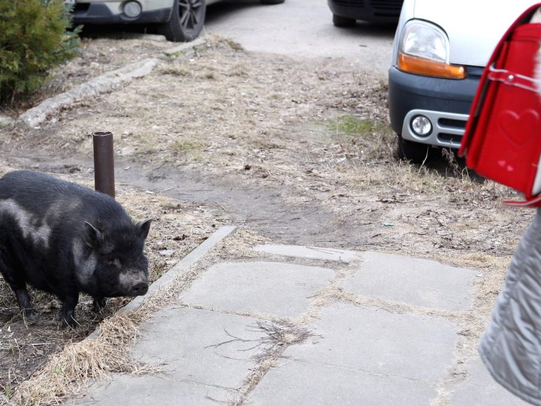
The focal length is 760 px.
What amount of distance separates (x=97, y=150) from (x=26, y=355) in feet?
5.46

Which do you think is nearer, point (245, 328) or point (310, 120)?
point (245, 328)

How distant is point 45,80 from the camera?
856cm

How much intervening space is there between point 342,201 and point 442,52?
1434 mm

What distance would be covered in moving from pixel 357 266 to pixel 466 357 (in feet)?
3.94

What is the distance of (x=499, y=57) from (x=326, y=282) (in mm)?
2375

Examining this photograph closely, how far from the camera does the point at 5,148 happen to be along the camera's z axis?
7.72 metres

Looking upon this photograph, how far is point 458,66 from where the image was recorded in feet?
19.8

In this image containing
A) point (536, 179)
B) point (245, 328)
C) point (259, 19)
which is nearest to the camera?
point (536, 179)

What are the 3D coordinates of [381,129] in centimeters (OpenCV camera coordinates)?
(117, -77, 805)

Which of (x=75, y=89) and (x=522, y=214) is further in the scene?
(x=75, y=89)

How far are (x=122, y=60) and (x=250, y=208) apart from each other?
15.3ft

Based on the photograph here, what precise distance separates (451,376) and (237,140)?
450 centimetres

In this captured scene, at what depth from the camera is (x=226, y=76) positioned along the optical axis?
9.75 metres

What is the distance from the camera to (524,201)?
2.29 m

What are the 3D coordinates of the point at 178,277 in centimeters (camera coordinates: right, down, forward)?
(-54, 44, 451)

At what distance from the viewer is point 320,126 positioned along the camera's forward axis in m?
8.28

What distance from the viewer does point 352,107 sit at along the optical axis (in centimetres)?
893

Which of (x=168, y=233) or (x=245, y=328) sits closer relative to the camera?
(x=245, y=328)

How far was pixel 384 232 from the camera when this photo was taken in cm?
539

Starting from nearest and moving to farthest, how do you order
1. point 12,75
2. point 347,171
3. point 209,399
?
1. point 209,399
2. point 347,171
3. point 12,75

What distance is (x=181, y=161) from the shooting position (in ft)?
23.3

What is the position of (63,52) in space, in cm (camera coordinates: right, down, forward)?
(-234, -171, 862)
